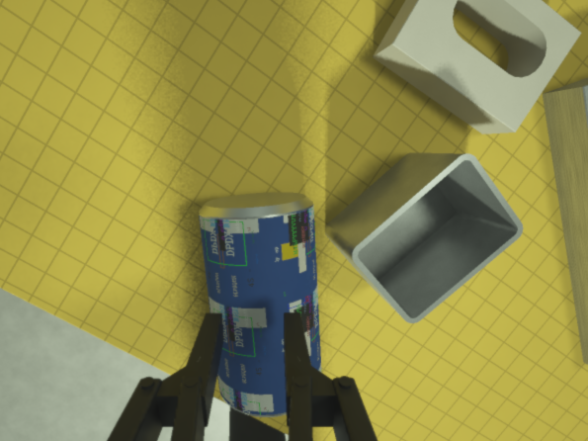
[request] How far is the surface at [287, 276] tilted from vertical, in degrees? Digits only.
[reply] 69
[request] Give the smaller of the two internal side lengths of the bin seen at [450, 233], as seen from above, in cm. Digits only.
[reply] 5.3
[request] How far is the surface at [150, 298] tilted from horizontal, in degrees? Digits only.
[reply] 0
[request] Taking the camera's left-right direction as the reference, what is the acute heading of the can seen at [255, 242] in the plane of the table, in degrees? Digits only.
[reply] 87
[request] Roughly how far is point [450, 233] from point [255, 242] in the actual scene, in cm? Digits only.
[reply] 14.1
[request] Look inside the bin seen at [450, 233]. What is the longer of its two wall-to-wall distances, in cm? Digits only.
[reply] 7.7
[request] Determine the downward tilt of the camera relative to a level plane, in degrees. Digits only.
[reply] 76
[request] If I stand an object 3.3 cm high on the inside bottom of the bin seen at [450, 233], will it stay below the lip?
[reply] yes
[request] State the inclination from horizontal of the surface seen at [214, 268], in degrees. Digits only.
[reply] 53
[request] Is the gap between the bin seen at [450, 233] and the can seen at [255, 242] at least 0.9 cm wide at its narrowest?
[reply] yes
